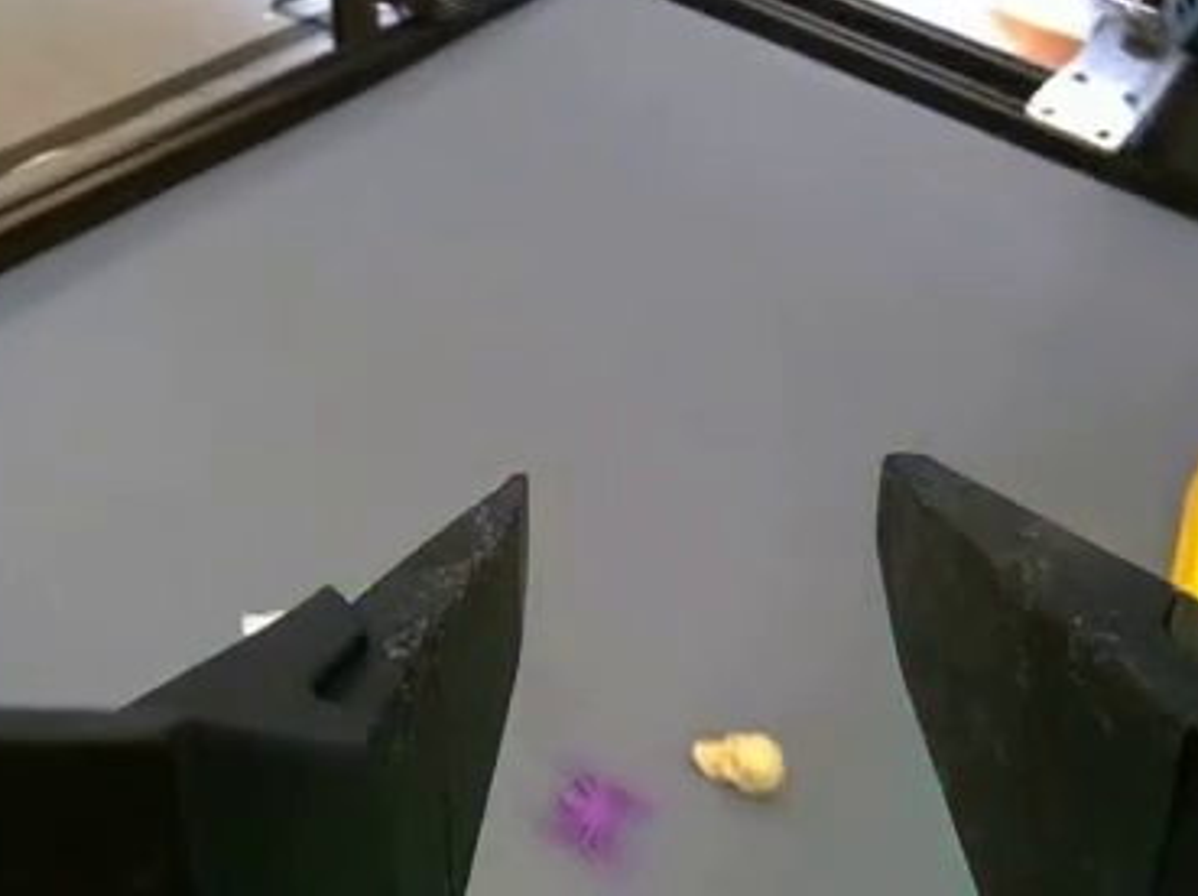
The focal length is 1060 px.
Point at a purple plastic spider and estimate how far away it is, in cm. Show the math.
Location: (599, 809)
Edges: (557, 792), (622, 834)
Span in the image = √((622 − 557)² + (834 − 792)²) = 77 px
Actual span ≈ 2.1 cm
Distance = focal length × actual span / span in the image = 1060 × 2.1 / 77 = 28.9 cm
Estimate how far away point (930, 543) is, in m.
0.090
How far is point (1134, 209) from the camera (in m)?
0.540
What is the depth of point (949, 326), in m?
0.453
